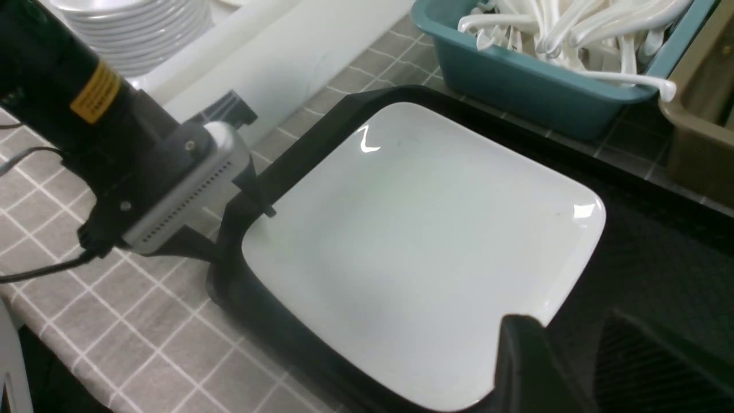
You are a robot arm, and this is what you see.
### Quick question, how long is the yellow label at (94, 92)?
The overall length of the yellow label at (94, 92) works out to 3.2 cm.

